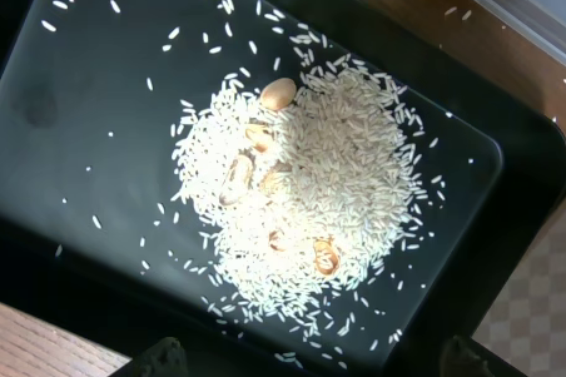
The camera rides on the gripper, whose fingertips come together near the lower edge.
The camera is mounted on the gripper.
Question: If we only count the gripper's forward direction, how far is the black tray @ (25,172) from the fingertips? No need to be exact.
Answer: ~12 centimetres

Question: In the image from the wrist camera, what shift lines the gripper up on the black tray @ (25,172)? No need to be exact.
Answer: 14 centimetres left, then 0 centimetres up

